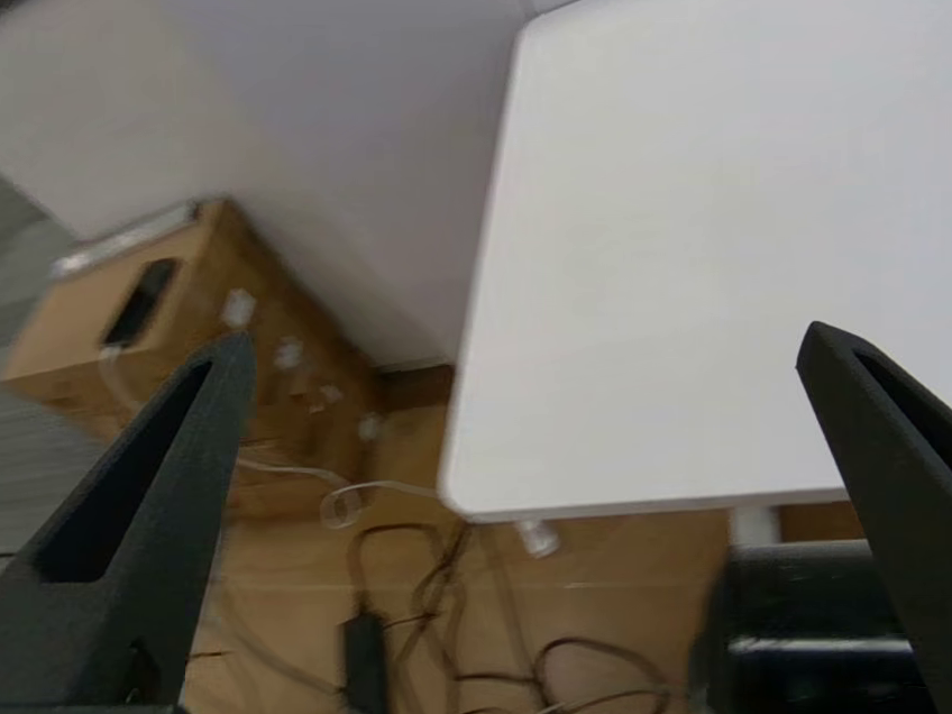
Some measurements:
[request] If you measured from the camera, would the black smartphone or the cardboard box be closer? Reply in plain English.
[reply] The black smartphone is nearer the lens.
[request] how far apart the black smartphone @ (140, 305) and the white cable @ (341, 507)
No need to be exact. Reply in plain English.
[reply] About 0.64 m.
